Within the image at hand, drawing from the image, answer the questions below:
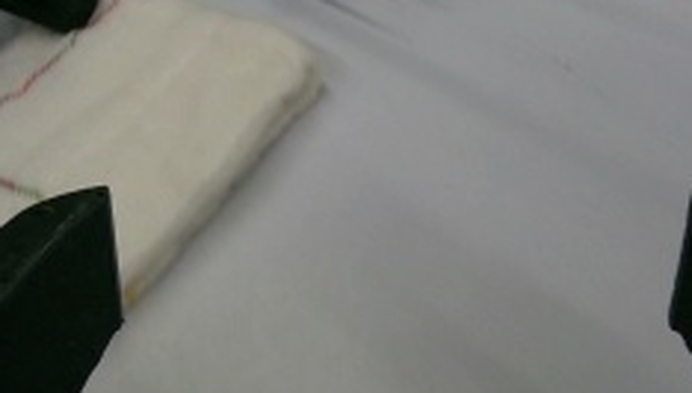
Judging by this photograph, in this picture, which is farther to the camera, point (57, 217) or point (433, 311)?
point (433, 311)

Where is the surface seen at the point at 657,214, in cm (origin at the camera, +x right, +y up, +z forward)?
(8.9, -0.5, 18.4)

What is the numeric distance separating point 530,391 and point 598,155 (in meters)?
0.078

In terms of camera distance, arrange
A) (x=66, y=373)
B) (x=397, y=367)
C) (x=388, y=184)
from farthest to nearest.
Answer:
(x=388, y=184)
(x=397, y=367)
(x=66, y=373)

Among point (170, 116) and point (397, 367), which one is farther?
point (170, 116)

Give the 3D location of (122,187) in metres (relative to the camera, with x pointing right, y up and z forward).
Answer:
(-0.071, 0.003, 0.203)

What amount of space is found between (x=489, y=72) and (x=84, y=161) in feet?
0.467

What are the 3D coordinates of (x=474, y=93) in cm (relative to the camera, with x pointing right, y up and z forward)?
(4.4, 3.6, 22.2)

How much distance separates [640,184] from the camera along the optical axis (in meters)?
0.190

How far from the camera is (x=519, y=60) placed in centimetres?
22.7

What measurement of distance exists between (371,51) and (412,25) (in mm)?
20

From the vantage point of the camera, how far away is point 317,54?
0.248 meters

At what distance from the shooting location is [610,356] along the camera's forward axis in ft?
0.539

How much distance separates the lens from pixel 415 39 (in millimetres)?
242

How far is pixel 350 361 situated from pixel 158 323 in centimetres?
6.0

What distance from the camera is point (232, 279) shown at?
0.197 m

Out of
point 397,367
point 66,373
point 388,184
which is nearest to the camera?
point 66,373

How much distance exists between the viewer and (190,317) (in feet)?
0.632

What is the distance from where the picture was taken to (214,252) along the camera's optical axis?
8.04 inches

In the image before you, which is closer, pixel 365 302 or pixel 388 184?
pixel 365 302

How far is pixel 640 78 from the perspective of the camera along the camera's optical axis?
0.212 m

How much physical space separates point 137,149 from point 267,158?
43mm

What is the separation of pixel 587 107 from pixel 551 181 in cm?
3.2
